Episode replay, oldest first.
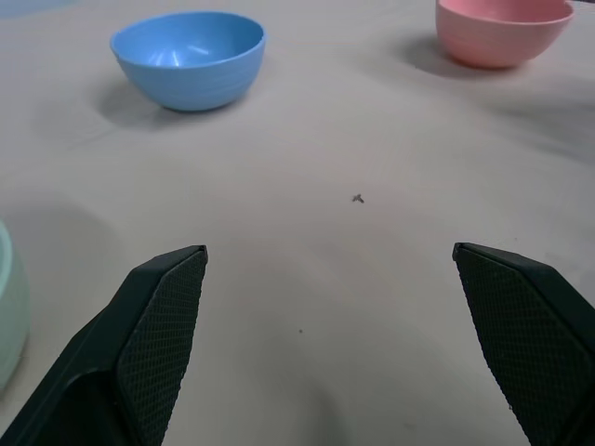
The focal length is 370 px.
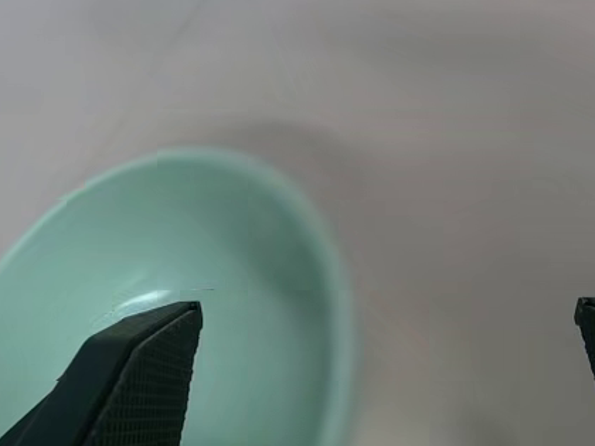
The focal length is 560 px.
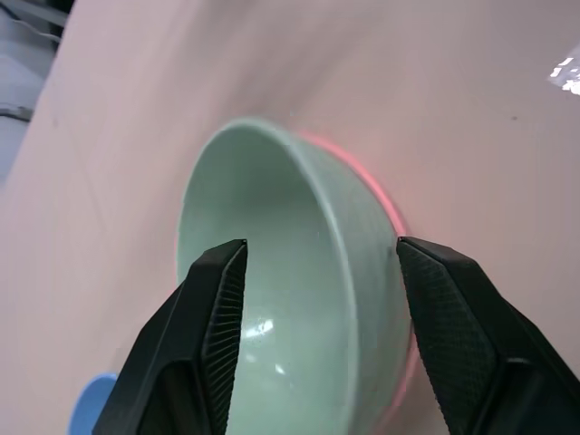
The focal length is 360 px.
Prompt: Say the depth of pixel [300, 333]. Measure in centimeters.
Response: I'd say 16.7 cm.

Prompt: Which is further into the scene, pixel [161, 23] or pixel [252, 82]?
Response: Pixel [161, 23] is deeper.

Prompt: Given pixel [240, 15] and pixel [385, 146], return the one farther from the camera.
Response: Pixel [240, 15] is more distant.

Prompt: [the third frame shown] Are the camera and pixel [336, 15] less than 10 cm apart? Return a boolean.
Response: False

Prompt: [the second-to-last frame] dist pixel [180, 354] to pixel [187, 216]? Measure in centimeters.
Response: Around 11.7 cm, point to point.

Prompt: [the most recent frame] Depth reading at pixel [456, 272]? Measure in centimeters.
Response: It's about 7.3 cm away.

